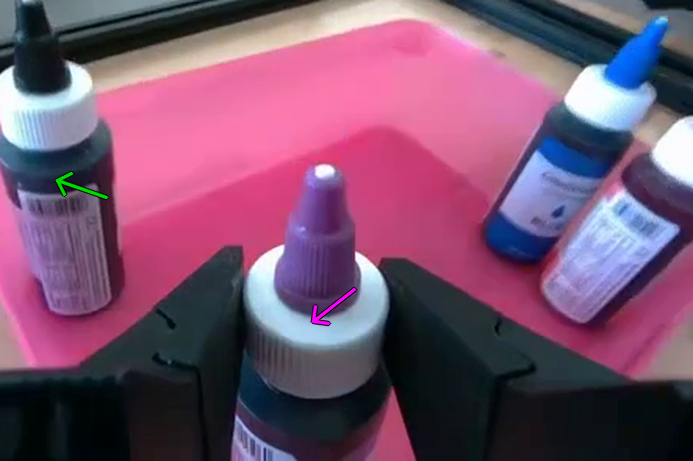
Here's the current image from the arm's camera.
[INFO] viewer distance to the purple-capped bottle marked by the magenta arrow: 3.4 inches
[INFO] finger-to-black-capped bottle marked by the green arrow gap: 3.4 inches
